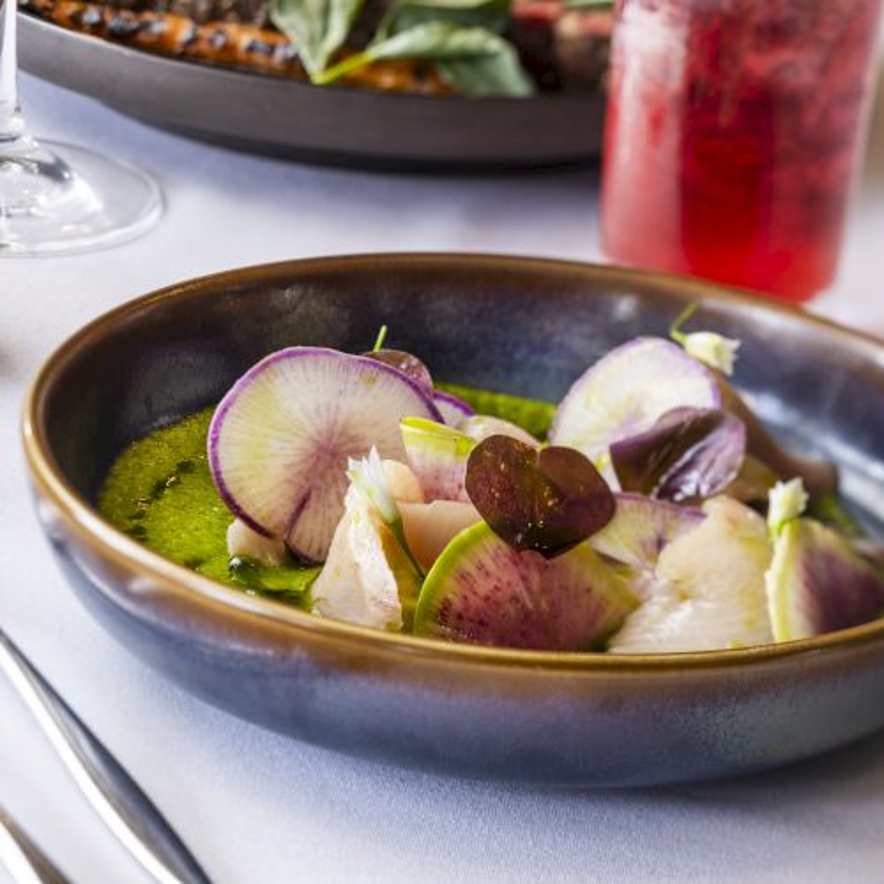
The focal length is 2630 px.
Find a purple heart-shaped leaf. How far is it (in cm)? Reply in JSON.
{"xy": [538, 494], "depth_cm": 52.7}
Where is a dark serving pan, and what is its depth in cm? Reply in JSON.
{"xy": [317, 110], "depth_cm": 74.6}
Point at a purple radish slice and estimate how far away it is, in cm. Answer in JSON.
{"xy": [306, 439], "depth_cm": 55.8}
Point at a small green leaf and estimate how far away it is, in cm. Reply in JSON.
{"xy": [451, 59], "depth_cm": 79.9}
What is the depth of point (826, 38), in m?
0.725
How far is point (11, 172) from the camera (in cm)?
74.5
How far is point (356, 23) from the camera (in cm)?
81.1
